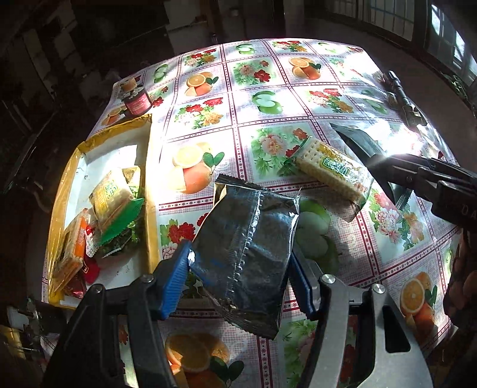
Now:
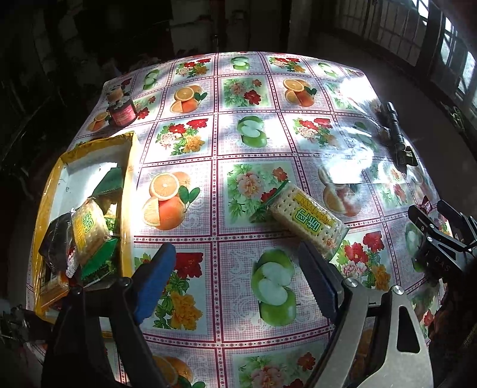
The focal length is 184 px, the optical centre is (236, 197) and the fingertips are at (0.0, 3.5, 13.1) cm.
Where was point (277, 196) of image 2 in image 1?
[301, 149]
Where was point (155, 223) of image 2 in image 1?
[181, 188]
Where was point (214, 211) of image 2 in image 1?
[241, 169]
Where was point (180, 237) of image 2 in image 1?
[208, 198]
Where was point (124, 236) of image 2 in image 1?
[148, 205]
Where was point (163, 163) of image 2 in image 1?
[184, 137]
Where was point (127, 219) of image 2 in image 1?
[150, 190]
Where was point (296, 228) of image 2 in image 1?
[325, 174]
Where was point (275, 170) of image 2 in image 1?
[295, 131]
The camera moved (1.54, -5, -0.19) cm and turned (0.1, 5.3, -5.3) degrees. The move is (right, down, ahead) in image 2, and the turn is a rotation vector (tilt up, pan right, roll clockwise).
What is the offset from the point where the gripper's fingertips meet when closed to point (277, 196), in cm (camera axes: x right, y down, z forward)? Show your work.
In image 1: (301, 149)
Lens distortion: too large to triangulate
Depth ≈ 21.3 cm
Right of the camera = (x − centre x) × depth / focal length = (277 − 236) × 21.3 / 184 = 4.7 cm
Down from the camera = (y − centre y) × depth / focal length = (196 − 197) × 21.3 / 184 = -0.1 cm
From the fingertips = (right, down, depth) − fingertips = (4.7, -0.1, 21.3) − (0.0, 3.5, 13.1) = (4.7, -3.6, 8.2) cm
Between the fingers? no
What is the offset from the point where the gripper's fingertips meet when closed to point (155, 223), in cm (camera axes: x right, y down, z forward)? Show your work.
In image 1: (181, 188)
Lens distortion: small
Without the rotation = (181, 188) rotated by (-0.1, -5.3, 5.3) degrees = (163, 182)
Disparity in y = 182 − 223 = -41 px
Pixels from centre = 182 − 197 = -15 px
Depth = (focal length × move down − pixels from centre × move ahead) / disparity = (184 × (-5) − (-15) × (-0.19)) / (-41) = (-920 − 2.85) / (-41) = -922.85 / (-41) = 22.5 cm
Right of the camera ≈ -10.8 cm
Down from the camera ≈ 3.5 cm
From the fingertips = (right, down, depth) − fingertips = (-10.8, 3.5, 22.5) − (0.0, 3.5, 13.1) = (-10.8, 0.0, 9.4) cm
Between the fingers? no
